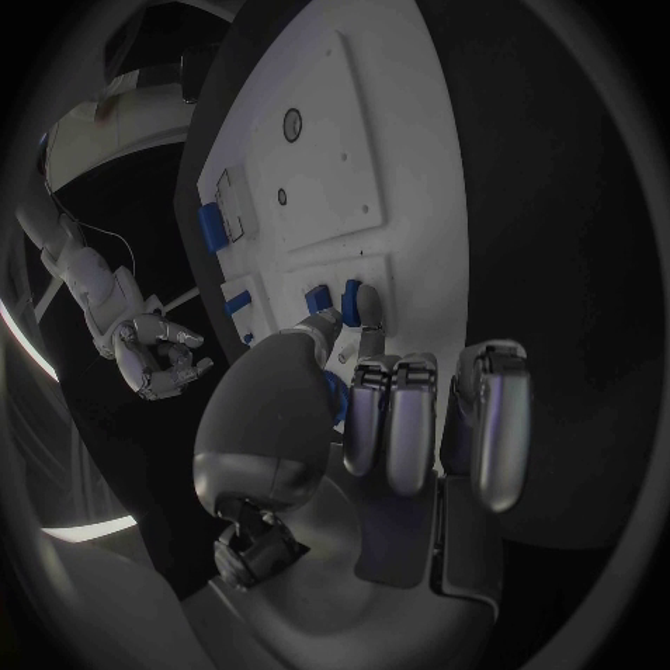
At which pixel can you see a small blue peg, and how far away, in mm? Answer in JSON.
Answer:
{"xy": [353, 301], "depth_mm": 131}

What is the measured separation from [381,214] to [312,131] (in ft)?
0.230

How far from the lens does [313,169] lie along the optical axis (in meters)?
0.118

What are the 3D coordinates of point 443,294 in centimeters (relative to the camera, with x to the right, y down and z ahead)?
(7.0, -2.1, 11.1)

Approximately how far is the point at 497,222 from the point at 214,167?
324mm

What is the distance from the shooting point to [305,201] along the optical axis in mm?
134

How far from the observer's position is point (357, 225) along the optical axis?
118mm

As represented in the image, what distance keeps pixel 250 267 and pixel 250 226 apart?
6.0 cm

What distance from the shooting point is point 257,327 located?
0.884 feet

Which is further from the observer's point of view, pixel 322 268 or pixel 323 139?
pixel 322 268

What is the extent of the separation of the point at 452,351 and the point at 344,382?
12.2 centimetres

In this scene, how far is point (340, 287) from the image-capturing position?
0.489 feet

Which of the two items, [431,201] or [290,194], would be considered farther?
[290,194]

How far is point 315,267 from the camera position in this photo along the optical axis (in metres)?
0.157

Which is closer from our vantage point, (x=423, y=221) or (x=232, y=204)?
(x=423, y=221)

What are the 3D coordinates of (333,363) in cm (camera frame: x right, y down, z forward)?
(-0.2, 2.5, 20.9)

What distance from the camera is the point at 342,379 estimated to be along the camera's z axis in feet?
0.698

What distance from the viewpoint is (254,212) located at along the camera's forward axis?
7.39 inches
